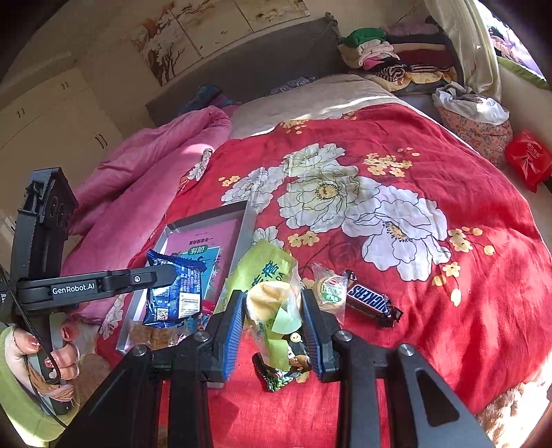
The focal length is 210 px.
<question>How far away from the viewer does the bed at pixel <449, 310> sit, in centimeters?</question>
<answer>Roughly 14.4 centimeters.</answer>
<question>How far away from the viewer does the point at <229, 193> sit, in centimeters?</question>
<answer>Roughly 47.7 centimeters.</answer>
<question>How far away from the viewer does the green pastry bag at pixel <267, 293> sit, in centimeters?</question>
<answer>Roughly 10.8 centimeters.</answer>
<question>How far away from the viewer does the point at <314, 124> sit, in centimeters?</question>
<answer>Roughly 54.8 centimeters.</answer>
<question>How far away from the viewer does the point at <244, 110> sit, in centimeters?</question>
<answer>Roughly 135.2 centimeters.</answer>
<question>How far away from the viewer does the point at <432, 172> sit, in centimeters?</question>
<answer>Roughly 25.8 centimeters.</answer>
